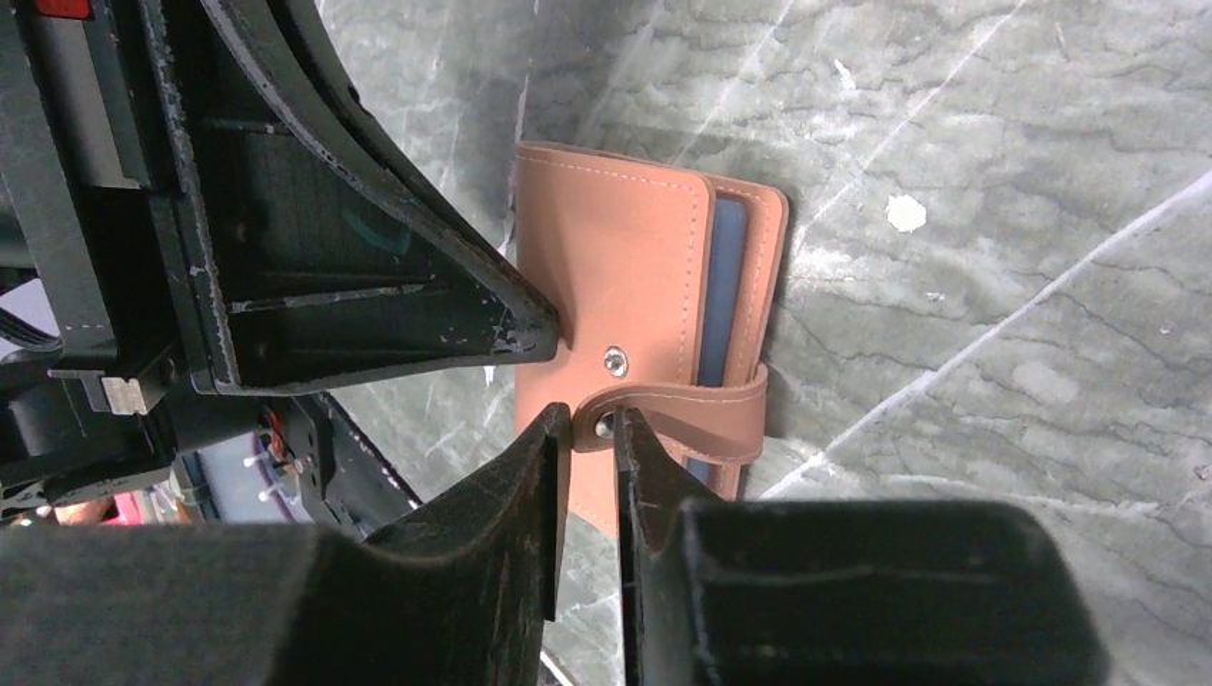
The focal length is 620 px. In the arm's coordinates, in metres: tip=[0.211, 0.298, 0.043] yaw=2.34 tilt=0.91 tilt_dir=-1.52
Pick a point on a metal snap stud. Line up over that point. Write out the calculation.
Metal snap stud: at (616, 358)
Where the gripper would land: (593, 417)
Offset right in the picture ≈ -0.009 m (measured parallel to the ground, though from here the point appears right of the landing spot)
Offset up in the picture ≈ 0.009 m
Picture right, in the arm's axes = (cos(yaw), sin(yaw)) = (cos(2.34), sin(2.34)) = (-0.696, 0.718)
Picture up, in the arm's axes = (-sin(yaw), cos(yaw)) = (-0.718, -0.696)
Move = offset right × picture right + offset up × picture up = -0.009 × (-0.696, 0.718) + 0.009 × (-0.718, -0.696) = (0.000, -0.013) m
Target = tip + move = (0.211, 0.298) + (0.000, -0.013) = (0.211, 0.285) m
Length of the move = √(0.000² + (-0.013)²) = 0.013 m
Already lined up (within 0.02 m)? 0.013 < 0.02, so yes
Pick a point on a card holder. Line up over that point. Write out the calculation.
Card holder: at (612, 210)
Where the gripper would land: (593, 417)
Offset right in the picture ≈ -0.009 m (measured parallel to the ground, though from here the point appears right of the landing spot)
Offset up in the picture ≈ 0.047 m
Picture right, in the arm's axes = (cos(yaw), sin(yaw)) = (cos(2.34), sin(2.34)) = (-0.696, 0.718)
Picture up, in the arm's axes = (-sin(yaw), cos(yaw)) = (-0.718, -0.696)
Move = offset right × picture right + offset up × picture up = -0.009 × (-0.696, 0.718) + 0.047 × (-0.718, -0.696) = (-0.027, -0.039) m
Target = tip + move = (0.211, 0.298) + (-0.027, -0.039) = (0.184, 0.259) m
Length of the move = √((-0.027)² + (-0.039)²) = 0.047 m
Already lined up (within 0.02 m)? 0.047 ≥ 0.02, so no
